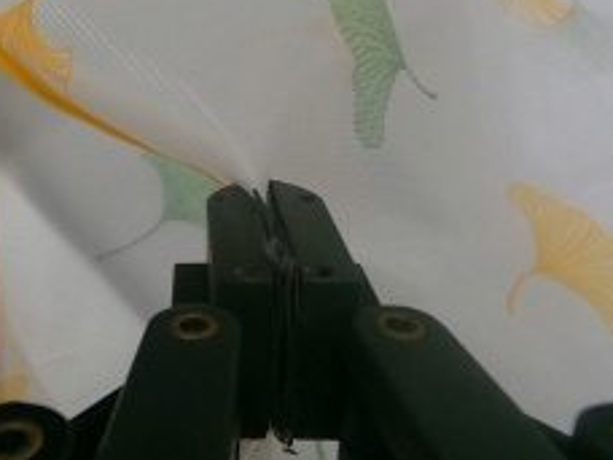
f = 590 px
(1) depth of point [111, 186]
Solution: Roughly 22.2cm from the viewpoint.
(2) distance from camera to point [407, 12]?
Solution: Somewhere near 25.6cm.
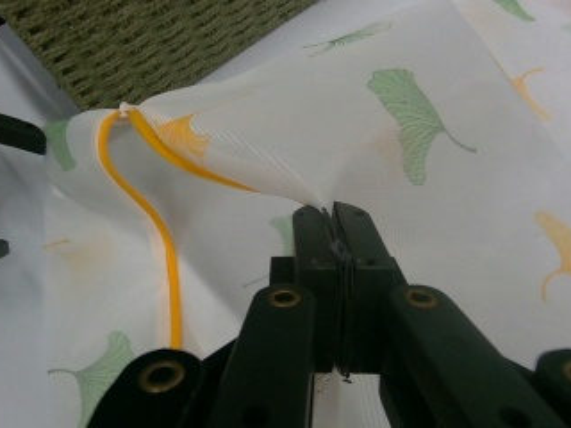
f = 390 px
(3) depth of point [122, 177]
Solution: Roughly 26.8cm from the viewpoint.
(4) distance from camera to point [66, 378]?
Solution: Somewhere near 22.6cm.
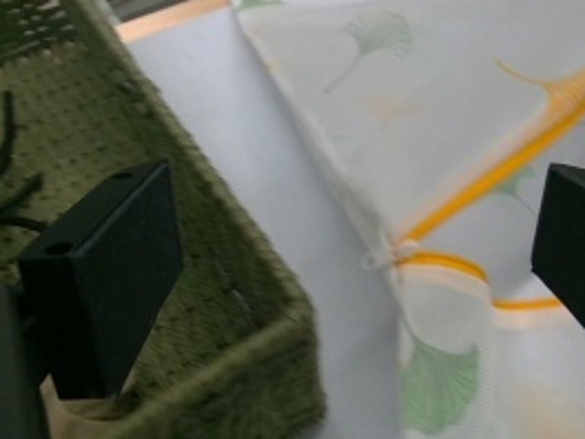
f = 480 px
(5) depth of point [528, 386]
Solution: Roughly 23.1cm from the viewpoint.
(6) distance from camera to point [539, 189]?
Solution: Somewhere near 29.7cm.
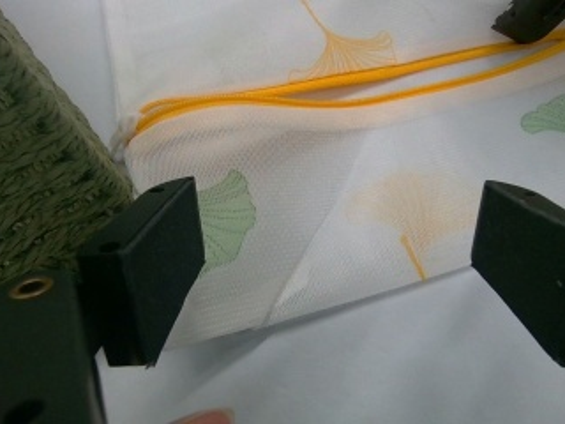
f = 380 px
(7) depth of point [87, 225]
Solution: Roughly 12.5cm from the viewpoint.
(8) distance from camera to point [516, 370]?
Solution: Somewhere near 11.1cm.
